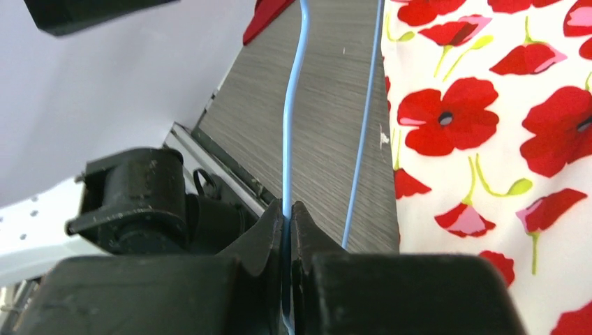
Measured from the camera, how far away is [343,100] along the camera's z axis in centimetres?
29.4

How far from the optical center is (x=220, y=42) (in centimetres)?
54.2

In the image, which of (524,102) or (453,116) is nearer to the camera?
(524,102)

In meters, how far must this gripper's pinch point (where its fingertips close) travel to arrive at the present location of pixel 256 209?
0.181

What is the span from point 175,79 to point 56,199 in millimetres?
349

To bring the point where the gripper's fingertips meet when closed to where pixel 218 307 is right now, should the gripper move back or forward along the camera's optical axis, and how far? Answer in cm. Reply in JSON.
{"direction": "back", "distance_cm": 11.8}

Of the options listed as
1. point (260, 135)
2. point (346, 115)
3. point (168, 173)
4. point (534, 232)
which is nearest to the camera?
point (534, 232)

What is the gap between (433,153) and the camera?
20.2 centimetres

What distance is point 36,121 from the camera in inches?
17.22

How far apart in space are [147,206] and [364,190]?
0.543ft

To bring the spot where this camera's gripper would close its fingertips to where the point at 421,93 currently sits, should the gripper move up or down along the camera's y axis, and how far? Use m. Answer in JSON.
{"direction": "up", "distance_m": 0.077}

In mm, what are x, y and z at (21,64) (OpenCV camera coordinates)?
(-367, -144, 404)

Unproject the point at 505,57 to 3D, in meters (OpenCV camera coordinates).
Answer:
(0.142, -0.076, 0.200)

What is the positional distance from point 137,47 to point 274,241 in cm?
50.1

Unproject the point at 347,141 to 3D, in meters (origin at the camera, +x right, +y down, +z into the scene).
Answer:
(0.050, -0.027, 0.275)

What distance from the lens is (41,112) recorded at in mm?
436

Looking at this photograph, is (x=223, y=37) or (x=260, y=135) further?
(x=223, y=37)

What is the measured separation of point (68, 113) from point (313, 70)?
38.4cm

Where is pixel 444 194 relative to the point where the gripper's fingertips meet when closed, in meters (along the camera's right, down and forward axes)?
(0.099, -0.003, 0.041)

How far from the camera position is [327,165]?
0.924ft

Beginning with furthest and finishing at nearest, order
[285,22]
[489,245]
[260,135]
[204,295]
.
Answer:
[285,22] → [260,135] → [489,245] → [204,295]

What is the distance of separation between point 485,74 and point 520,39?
0.029 metres

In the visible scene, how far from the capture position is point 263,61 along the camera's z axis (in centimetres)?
42.1

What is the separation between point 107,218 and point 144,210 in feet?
0.082

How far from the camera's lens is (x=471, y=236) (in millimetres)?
179

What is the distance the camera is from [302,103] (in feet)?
1.097

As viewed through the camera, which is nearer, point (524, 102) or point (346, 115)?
point (524, 102)
